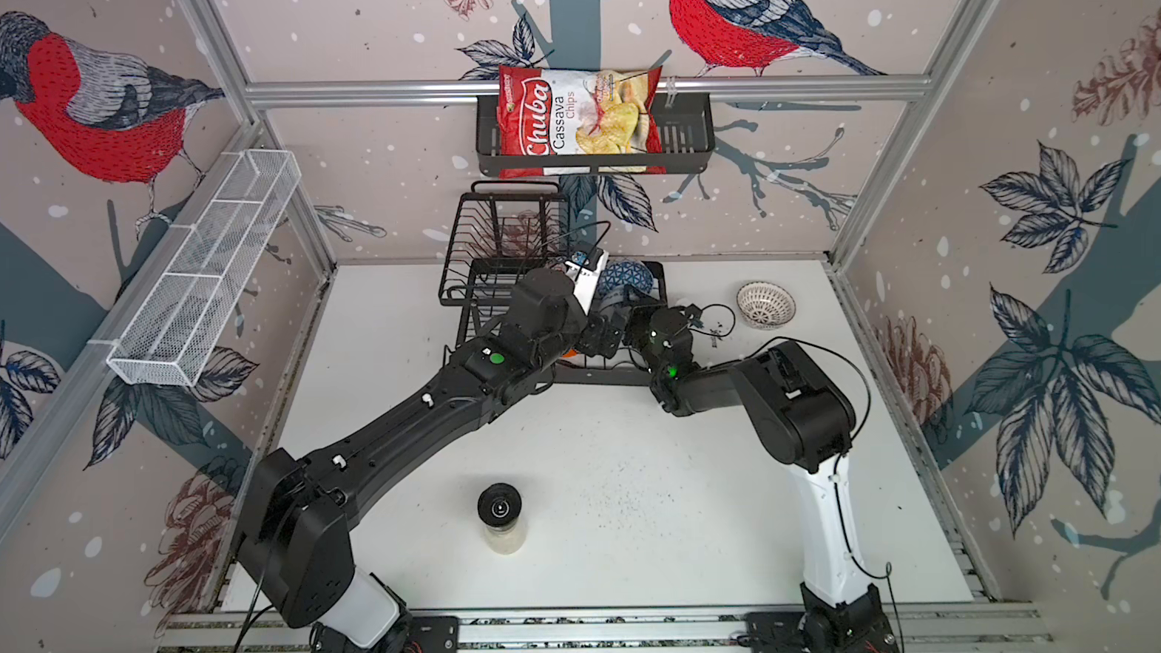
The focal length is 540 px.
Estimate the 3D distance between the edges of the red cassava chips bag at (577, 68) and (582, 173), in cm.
16.8
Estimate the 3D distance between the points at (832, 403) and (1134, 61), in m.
0.534
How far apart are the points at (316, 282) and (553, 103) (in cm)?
73.1
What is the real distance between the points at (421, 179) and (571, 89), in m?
0.409
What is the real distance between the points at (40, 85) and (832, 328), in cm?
130.6
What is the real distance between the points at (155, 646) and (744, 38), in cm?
130.0
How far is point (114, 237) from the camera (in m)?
0.705
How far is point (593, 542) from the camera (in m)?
0.840
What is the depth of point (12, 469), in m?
0.539
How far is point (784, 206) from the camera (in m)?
1.197
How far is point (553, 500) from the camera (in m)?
0.885
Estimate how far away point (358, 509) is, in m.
0.455
